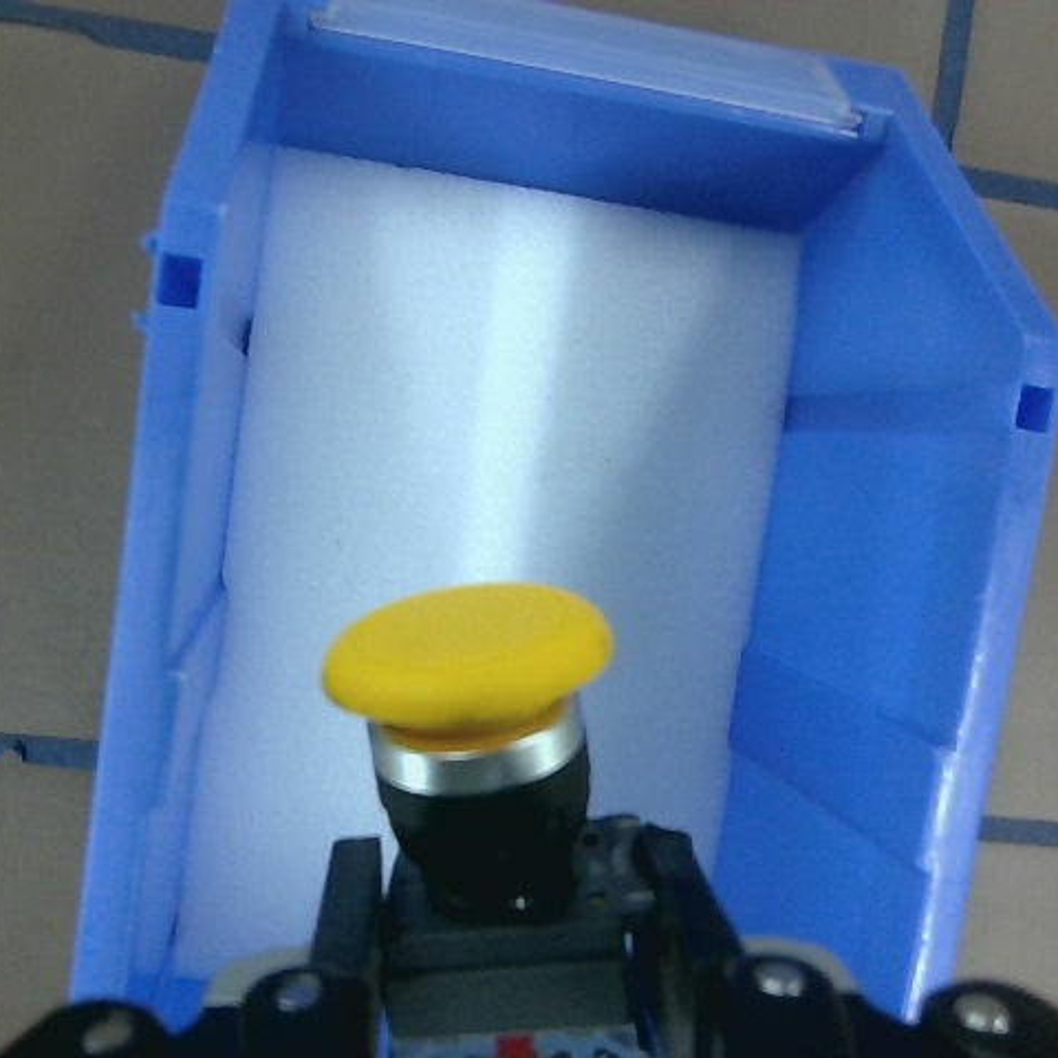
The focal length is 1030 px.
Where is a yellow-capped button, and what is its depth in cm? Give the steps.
Location: (472, 664)
Opposite edges: (322, 674), (608, 661)
Apparent size = sqrt((608 - 322)^2 + (674 - 661)^2) = 286 px
True size: about 4.2 cm
Depth = focal length * true size / apparent size = 1030 * 4.2 / 286 = 15.1 cm
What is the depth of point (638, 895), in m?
0.142
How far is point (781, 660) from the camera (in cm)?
32.2
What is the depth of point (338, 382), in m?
0.320
